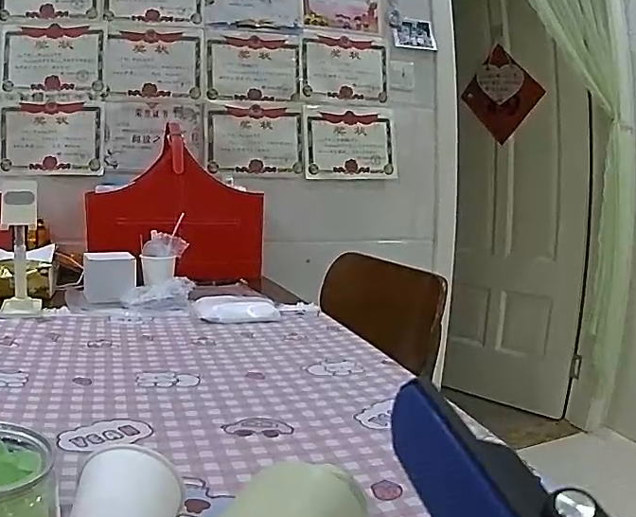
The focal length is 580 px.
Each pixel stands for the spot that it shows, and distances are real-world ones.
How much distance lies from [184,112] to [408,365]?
0.879 m

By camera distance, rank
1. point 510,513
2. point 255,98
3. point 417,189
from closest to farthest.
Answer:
point 510,513 < point 255,98 < point 417,189

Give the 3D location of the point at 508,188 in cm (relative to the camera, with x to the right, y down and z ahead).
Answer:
(82.8, -27.6, 240.5)

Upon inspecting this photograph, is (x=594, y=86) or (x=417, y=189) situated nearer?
(x=417, y=189)

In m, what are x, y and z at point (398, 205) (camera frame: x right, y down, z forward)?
(0.239, -0.150, 1.694)

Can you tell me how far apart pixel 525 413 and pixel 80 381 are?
220.0 centimetres

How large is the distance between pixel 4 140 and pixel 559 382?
221.2 cm

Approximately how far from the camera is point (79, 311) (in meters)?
0.949

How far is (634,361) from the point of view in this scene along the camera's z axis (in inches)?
80.93

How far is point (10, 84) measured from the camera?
1.280 m

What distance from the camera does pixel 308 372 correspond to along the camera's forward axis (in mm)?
733

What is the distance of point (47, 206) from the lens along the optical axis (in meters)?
1.357

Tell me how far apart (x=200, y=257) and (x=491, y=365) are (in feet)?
5.539

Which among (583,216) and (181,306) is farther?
(583,216)

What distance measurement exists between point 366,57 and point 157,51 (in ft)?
1.939

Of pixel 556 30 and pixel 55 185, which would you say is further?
pixel 556 30

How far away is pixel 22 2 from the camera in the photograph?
1257mm

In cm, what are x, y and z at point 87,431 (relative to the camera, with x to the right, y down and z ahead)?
(-21.0, 16.8, 50.7)

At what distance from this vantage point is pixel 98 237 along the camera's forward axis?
1245mm

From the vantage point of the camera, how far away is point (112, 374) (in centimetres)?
67.2

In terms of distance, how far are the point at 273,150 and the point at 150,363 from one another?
3.026ft

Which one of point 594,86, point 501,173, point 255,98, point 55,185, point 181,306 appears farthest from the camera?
point 501,173

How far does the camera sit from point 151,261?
109.1 centimetres
